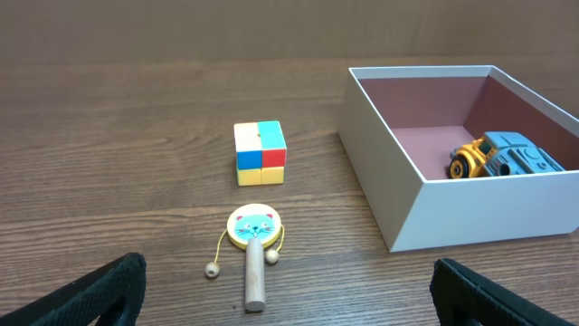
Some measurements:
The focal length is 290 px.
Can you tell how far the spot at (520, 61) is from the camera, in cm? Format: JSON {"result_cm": 63.2}
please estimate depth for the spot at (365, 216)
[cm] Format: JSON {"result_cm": 29.6}
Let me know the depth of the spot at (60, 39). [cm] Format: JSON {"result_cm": 49.9}
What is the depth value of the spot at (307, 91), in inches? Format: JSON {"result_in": 19.2}
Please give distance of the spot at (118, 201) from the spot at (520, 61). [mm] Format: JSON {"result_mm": 800}
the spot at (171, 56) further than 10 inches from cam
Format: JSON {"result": true}
